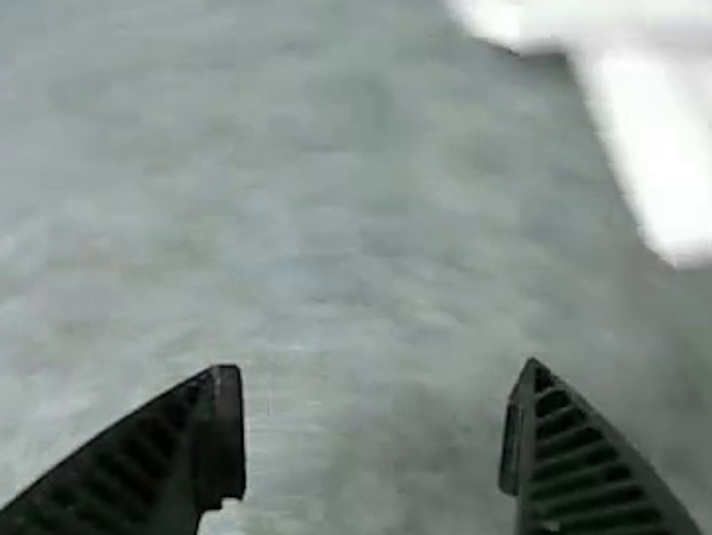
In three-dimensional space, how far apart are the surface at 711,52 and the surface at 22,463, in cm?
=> 21.3 centimetres
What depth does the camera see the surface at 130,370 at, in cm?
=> 24.3 centimetres
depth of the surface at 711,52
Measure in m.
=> 0.228 metres
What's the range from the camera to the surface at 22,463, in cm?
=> 25.0 centimetres
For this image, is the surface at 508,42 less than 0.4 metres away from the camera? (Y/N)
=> Y
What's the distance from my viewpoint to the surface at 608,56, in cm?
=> 22.6 centimetres
